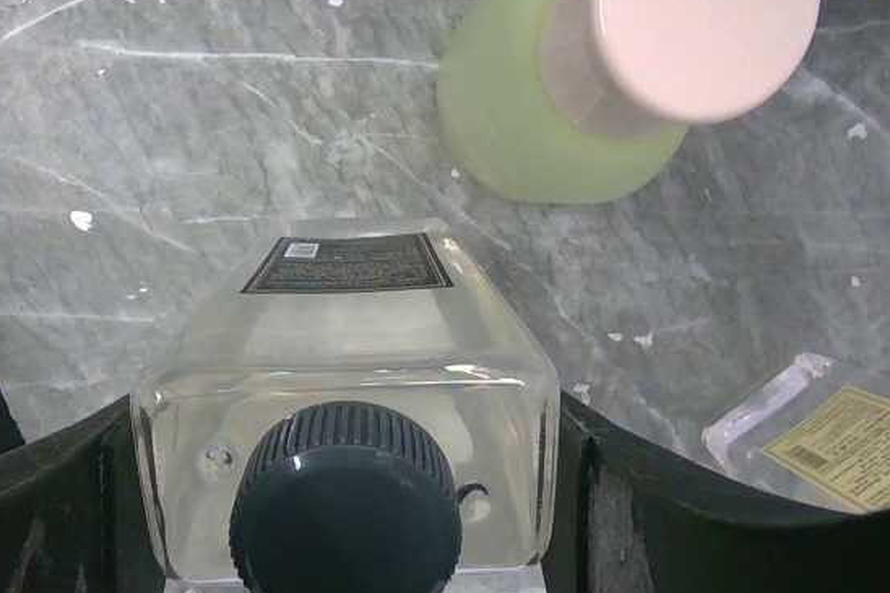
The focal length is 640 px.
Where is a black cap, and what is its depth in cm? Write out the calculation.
Location: (346, 510)
Edges: (231, 517), (458, 517)
Span in the image = 458 - 231 = 227 px
True span: about 3.3 cm
Distance = focal length * true span / span in the image = 640 * 3.3 / 227 = 9.3 cm
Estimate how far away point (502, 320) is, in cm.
13.4
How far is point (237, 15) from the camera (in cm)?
29.4
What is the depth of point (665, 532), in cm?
7.4
